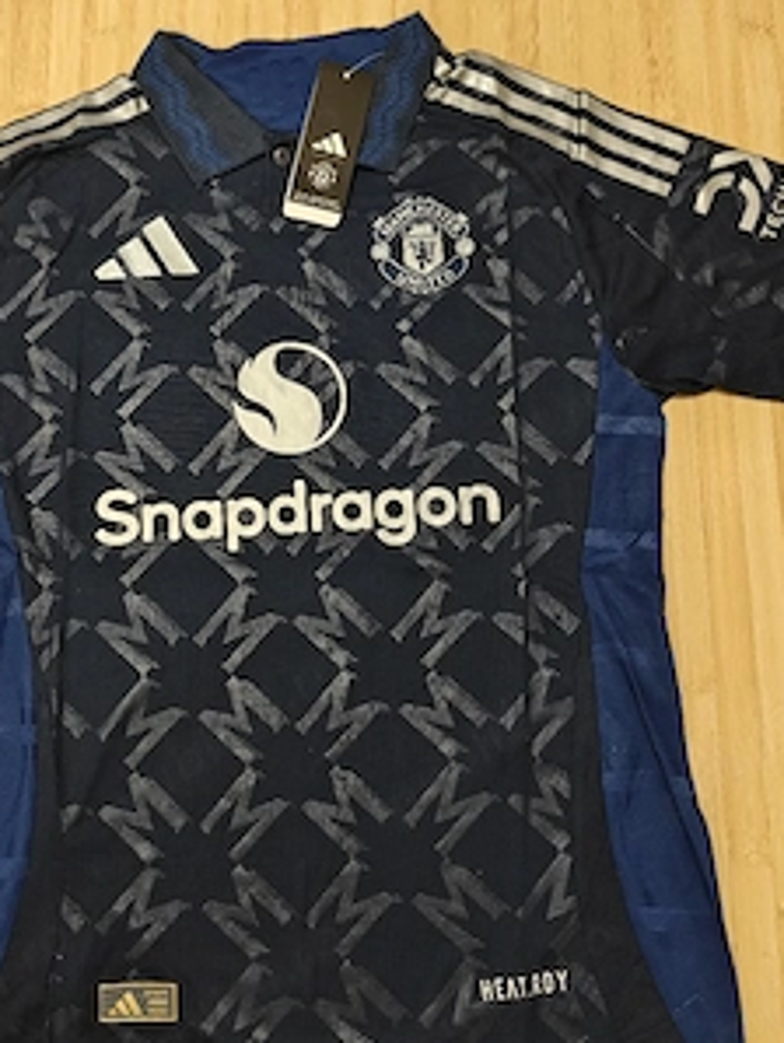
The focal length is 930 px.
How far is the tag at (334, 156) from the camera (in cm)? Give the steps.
Edge pixels: (348, 67), (310, 225)
Real span ≈ 11.5 cm
Span in the image = sqrt((348 - 310)^2 + (225 - 67)^2) = 163 px
Distance = focal length * real span / span in the image = 930 * 11.5 / 163 = 65.6 cm
